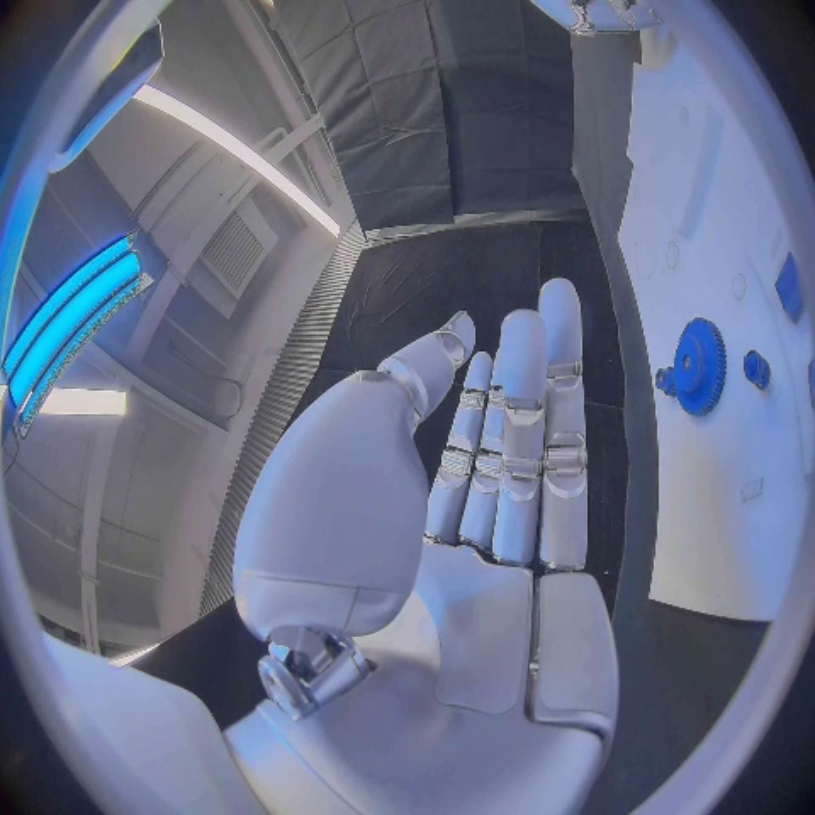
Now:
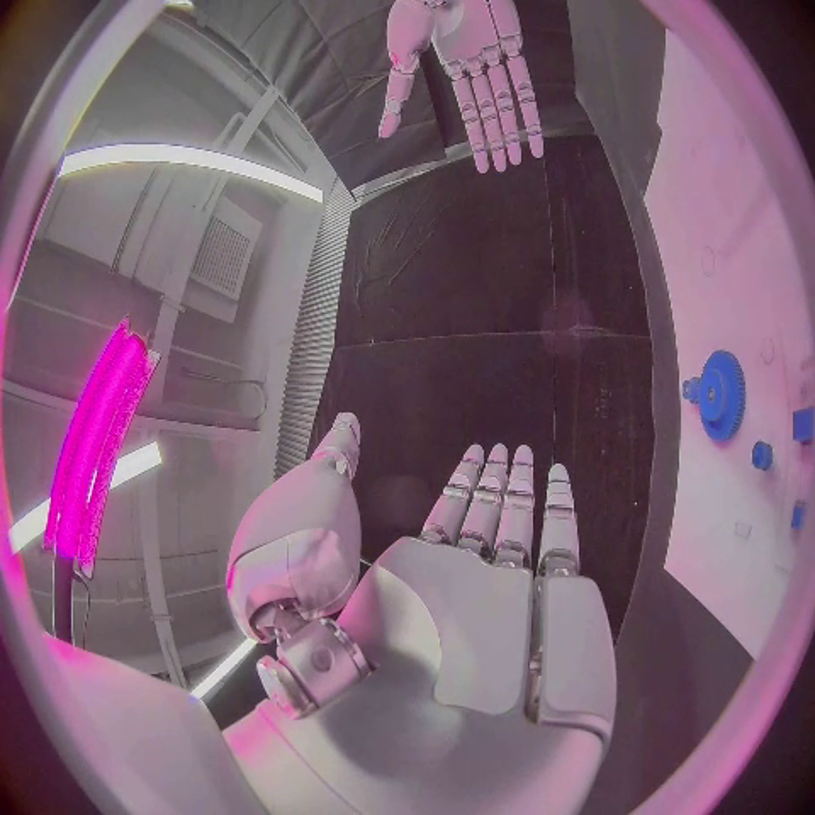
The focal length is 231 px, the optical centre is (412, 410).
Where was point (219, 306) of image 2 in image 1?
[220, 298]
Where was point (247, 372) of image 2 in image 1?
[229, 371]
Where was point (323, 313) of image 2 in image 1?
[314, 335]
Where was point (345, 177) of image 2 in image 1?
[362, 218]
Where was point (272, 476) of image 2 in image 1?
[229, 480]
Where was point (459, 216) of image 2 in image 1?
[456, 274]
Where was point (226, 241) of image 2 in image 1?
[242, 240]
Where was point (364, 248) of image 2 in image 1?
[364, 286]
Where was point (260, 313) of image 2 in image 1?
[256, 319]
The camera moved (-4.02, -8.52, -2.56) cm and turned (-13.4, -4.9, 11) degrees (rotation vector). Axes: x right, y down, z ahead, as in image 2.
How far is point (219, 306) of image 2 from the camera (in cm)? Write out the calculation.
Match in image 1: (220, 298)
Lens distortion: too large to triangulate
Estimated depth ≈ 133.0 cm
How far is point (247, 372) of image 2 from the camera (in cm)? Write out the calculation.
Match in image 1: (229, 371)
Lens distortion: too large to triangulate
Estimated depth ≈ 152.2 cm
